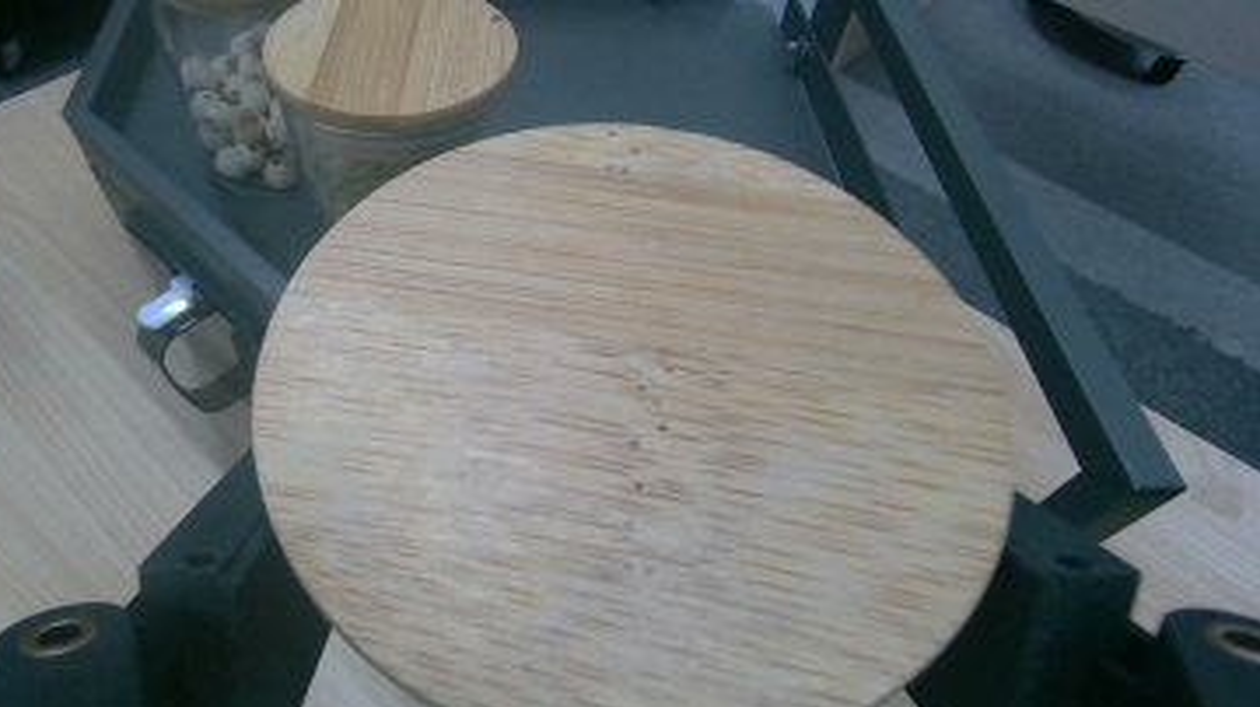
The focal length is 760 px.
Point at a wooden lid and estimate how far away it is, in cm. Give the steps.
Location: (379, 61)
Opposite edges: (267, 64), (512, 64)
Size in the image = 512 - 267 = 245 px
Actual size: about 5.9 cm
Depth = focal length * actual size / size in the image = 760 * 5.9 / 245 = 18.3 cm
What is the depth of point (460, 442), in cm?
5.7
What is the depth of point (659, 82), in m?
0.319
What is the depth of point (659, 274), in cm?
6.6
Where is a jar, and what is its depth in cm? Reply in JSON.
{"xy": [218, 85], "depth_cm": 23.8}
